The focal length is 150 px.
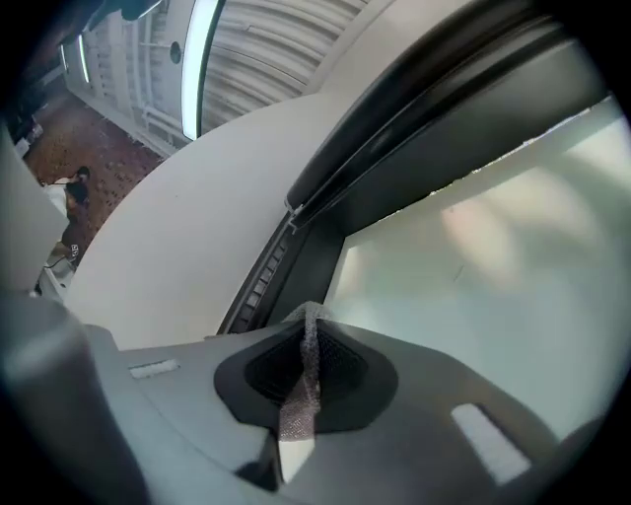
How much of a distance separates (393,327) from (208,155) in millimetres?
424

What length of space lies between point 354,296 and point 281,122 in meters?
0.544

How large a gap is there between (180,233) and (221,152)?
0.206 m

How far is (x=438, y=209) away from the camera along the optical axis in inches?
4.42

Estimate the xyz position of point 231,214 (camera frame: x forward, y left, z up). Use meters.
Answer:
(0.253, 0.153, 0.066)

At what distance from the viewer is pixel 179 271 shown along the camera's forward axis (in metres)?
0.187

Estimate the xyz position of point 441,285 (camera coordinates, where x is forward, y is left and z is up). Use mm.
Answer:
(83, -88, -25)

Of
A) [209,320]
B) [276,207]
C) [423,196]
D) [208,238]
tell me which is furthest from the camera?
[276,207]

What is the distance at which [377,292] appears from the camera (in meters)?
0.130

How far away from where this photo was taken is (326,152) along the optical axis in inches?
5.49

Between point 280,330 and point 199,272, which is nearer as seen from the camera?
point 280,330

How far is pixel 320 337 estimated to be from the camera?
0.092 meters

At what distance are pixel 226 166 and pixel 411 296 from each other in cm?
38.1

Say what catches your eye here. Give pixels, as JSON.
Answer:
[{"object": "glass", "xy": [474, 266]}, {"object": "cloth", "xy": [302, 390]}]

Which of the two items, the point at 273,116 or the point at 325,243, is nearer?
the point at 325,243

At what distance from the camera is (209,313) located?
0.637 ft

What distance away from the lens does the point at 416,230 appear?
0.411ft

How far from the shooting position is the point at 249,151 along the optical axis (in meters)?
0.309
